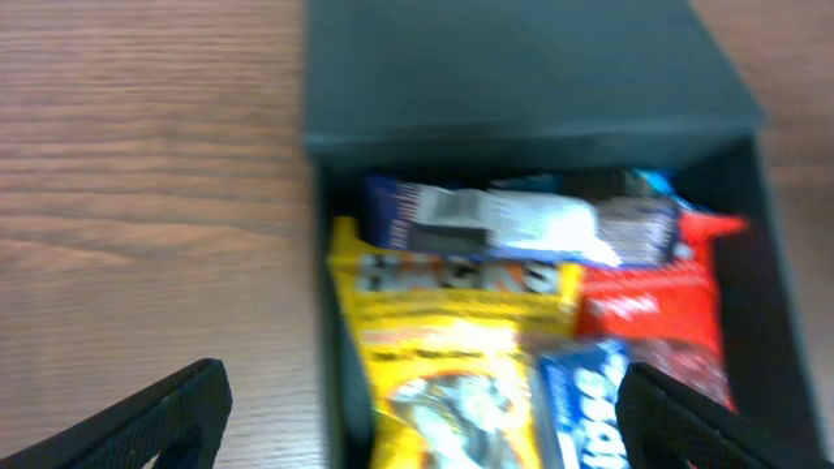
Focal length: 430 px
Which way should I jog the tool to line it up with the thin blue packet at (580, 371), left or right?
right
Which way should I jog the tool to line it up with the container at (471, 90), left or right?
right
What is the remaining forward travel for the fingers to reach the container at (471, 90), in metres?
0.114 metres
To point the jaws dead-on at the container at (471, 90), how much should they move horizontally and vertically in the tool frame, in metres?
0.022 metres right, 0.049 metres up
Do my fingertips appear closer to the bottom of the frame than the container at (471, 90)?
yes
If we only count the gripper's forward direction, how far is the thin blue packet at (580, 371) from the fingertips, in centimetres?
4.8 centimetres
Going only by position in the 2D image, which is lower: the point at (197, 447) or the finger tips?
the point at (197, 447)
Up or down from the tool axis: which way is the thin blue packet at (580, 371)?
down
